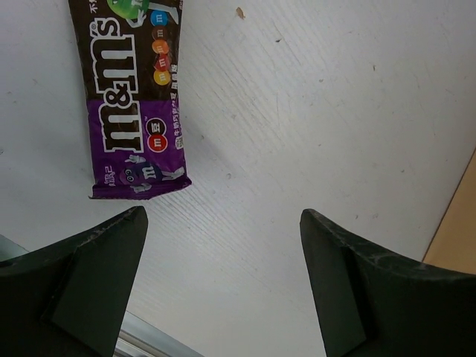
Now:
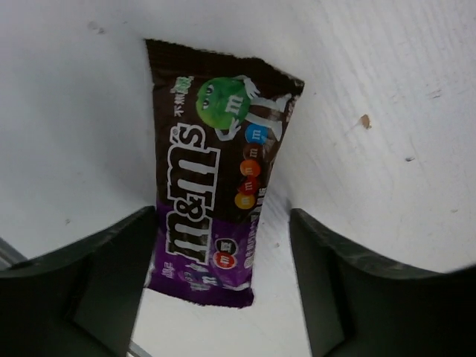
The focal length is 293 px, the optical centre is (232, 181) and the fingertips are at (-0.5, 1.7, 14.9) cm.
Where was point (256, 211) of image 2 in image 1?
[174, 88]
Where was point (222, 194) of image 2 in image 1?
[142, 74]
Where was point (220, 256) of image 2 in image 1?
[153, 140]
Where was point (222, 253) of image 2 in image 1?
[153, 135]
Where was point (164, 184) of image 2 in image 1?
[92, 79]
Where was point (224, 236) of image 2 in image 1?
[152, 116]
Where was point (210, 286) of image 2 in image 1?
[151, 184]
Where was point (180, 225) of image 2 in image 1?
[113, 116]
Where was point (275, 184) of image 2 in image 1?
[186, 76]
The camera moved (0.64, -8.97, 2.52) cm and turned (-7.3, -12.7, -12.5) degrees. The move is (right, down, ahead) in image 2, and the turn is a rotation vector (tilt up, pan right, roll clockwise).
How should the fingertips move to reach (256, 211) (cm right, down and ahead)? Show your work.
In image 1: (174, 88)
Lens distortion: small
With the camera's turn undone = (174, 88) rotated by (7.3, 12.7, 12.5) degrees = (264, 43)
Parallax in y = 43 - 211 = -168 px
Pixels from centre = 43 - 181 = -138 px
Depth = (focal length * move down - pixels from centre * move ahead) / parallax = (293 * (-8.97) - (-138) * 2.52) / (-168) = (-2628.21 - (-347.76)) / (-168) = -2280.45 / (-168) = 13.6 cm
Right of the camera = (x - centre x) * depth / focal length = (256 - 232) * 13.6 / 293 = 1.1 cm
Down from the camera = (y - centre y) * depth / focal length = (211 - 181) * 13.6 / 293 = 1.4 cm
From the fingertips = (right, down, depth) - fingertips = (1.1, 1.4, 13.6) - (-0.5, 1.7, 14.9) = (1.6, -0.3, -1.3) cm
Would closing now pinch that exact spot? maybe
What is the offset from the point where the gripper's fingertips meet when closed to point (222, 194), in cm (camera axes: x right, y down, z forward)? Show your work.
In image 1: (142, 74)
Lens distortion: small
With the camera's turn undone = (142, 74) rotated by (7.3, 12.7, 12.5) degrees = (236, 23)
Parallax in y = 23 - 194 = -171 px
Pixels from centre = 23 - 181 = -158 px
Depth = (focal length * move down - pixels from centre * move ahead) / parallax = (293 * (-8.97) - (-158) * 2.52) / (-171) = (-2628.21 - (-398.16)) / (-171) = -2230.05 / (-171) = 13.0 cm
Right of the camera = (x - centre x) * depth / focal length = (222 - 232) * 13.0 / 293 = -0.4 cm
Down from the camera = (y - centre y) * depth / focal length = (194 - 181) * 13.0 / 293 = 0.6 cm
From the fingertips = (right, down, depth) - fingertips = (-0.4, 0.6, 13.0) - (-0.5, 1.7, 14.9) = (0.1, -1.1, -1.9) cm
Would closing now pinch that exact spot? no
